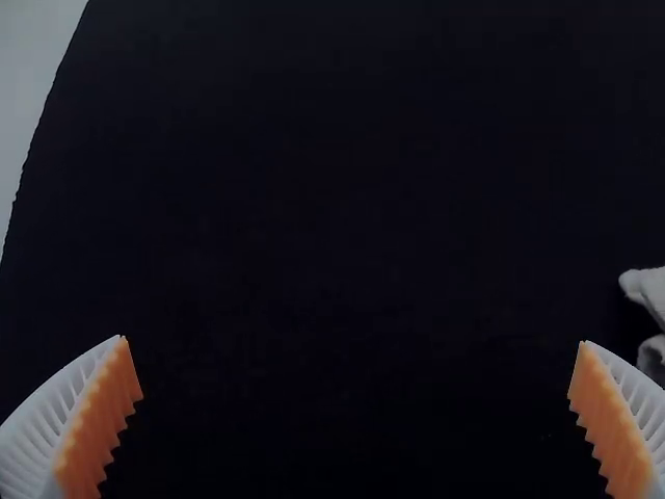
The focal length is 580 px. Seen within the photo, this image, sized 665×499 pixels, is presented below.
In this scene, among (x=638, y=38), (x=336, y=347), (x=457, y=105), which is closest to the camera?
(x=336, y=347)

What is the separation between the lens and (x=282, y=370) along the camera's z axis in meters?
0.239

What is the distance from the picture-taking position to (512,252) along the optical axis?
28.3 centimetres

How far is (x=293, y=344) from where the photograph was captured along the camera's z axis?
9.74 inches

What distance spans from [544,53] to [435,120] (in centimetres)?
15.1

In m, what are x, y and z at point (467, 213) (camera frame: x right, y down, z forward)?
(0.058, -0.025, 0.300)

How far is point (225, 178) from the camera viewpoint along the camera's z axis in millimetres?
318

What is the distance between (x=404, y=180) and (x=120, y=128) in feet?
0.653

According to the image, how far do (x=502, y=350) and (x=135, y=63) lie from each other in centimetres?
35.9

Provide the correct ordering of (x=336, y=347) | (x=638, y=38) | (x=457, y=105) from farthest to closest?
1. (x=638, y=38)
2. (x=457, y=105)
3. (x=336, y=347)

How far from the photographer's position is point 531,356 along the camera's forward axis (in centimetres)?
24.3

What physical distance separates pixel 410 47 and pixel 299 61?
3.48 inches

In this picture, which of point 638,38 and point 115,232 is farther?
point 638,38

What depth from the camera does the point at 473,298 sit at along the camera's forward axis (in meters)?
0.264

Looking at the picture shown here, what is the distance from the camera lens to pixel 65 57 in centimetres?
43.5

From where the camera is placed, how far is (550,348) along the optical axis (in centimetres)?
24.5

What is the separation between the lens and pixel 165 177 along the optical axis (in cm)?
31.9

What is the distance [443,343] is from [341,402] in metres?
0.053

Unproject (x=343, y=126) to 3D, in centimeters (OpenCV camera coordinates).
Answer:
(-0.9, -8.3, 35.0)

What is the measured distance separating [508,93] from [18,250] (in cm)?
34.2

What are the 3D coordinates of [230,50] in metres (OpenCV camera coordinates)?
(-0.102, -0.166, 0.419)

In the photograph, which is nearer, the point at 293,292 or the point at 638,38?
the point at 293,292
